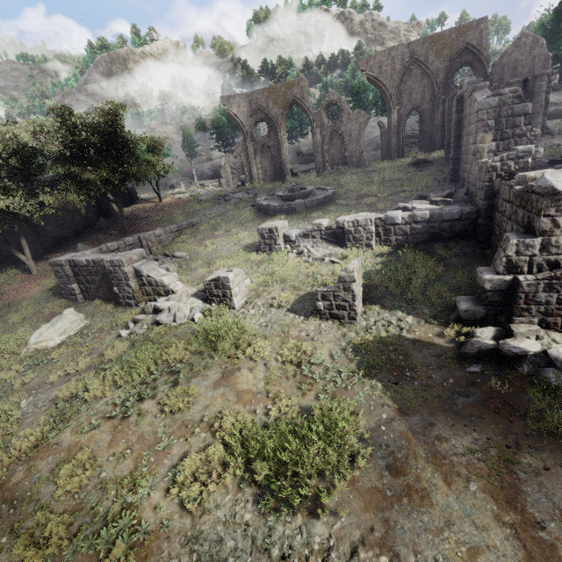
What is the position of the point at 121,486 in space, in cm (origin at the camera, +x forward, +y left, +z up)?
(550, 312, -401)

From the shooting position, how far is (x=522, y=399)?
616 cm

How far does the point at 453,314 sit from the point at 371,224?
559 centimetres

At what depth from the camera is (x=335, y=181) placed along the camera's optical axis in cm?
2570

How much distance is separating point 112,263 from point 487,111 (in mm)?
18611

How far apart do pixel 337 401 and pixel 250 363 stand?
2.56 metres

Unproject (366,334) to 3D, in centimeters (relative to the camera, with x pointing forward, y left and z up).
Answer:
(881, -269, -167)

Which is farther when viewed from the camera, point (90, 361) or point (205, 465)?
point (90, 361)

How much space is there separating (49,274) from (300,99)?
1106 inches

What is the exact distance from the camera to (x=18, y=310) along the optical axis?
15.8m

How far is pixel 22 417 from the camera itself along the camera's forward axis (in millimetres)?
7809

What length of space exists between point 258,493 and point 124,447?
3129 millimetres

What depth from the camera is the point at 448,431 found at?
19.3 ft

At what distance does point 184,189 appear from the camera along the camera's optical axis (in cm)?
4953

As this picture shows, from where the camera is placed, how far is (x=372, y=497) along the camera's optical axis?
16.8 ft

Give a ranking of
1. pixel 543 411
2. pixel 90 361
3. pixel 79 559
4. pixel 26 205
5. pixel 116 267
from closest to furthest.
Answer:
1. pixel 79 559
2. pixel 543 411
3. pixel 90 361
4. pixel 116 267
5. pixel 26 205

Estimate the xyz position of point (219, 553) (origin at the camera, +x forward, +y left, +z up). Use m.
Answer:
(4.79, 1.04, -4.65)

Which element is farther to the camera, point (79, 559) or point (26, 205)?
point (26, 205)

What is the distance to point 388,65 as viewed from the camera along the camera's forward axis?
88.2 ft

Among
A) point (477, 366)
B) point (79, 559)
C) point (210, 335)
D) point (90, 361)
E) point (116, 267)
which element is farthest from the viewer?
point (116, 267)

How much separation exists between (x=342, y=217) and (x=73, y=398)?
1232 centimetres

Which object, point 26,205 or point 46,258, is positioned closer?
point 26,205

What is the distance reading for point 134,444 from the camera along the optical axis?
246 inches
